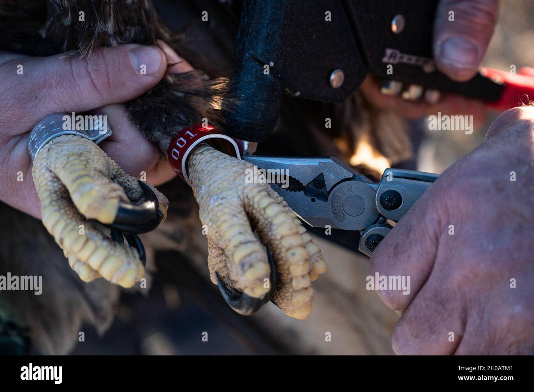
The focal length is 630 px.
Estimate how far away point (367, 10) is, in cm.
26.0
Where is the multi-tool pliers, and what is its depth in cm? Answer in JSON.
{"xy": [344, 195], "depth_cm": 22.8}
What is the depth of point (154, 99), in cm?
24.5
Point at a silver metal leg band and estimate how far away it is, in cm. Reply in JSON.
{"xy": [67, 127], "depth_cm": 22.3}
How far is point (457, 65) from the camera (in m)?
0.322
